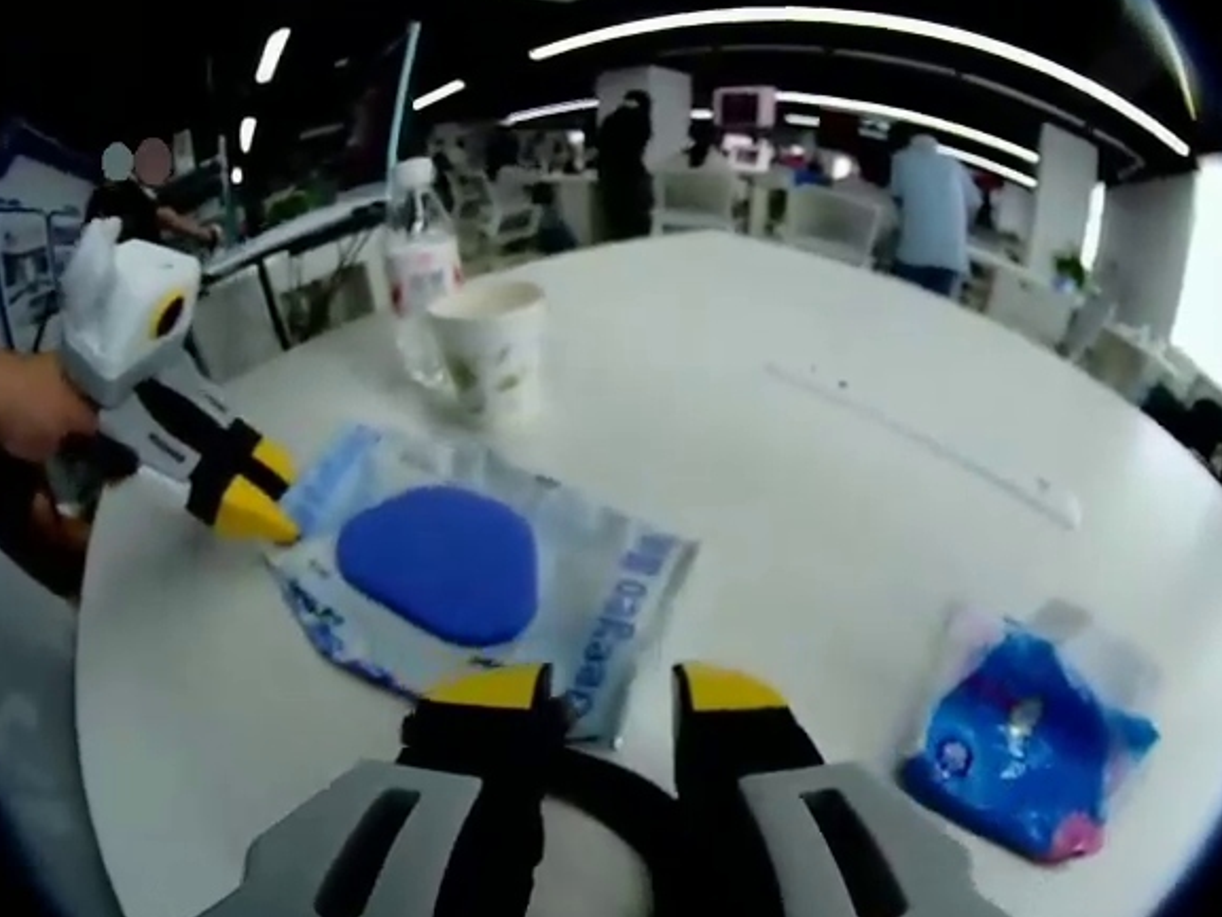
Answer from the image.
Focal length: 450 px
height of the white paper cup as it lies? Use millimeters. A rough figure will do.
79 millimeters
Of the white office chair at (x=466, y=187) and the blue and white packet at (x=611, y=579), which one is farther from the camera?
the white office chair
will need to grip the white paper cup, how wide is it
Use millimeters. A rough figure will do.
58 millimeters
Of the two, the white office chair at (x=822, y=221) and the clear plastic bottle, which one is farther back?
the white office chair
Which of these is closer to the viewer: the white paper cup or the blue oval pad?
the blue oval pad
